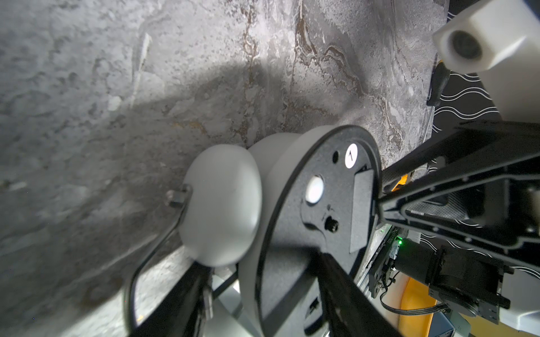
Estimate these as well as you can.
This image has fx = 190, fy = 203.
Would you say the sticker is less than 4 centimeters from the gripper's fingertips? No
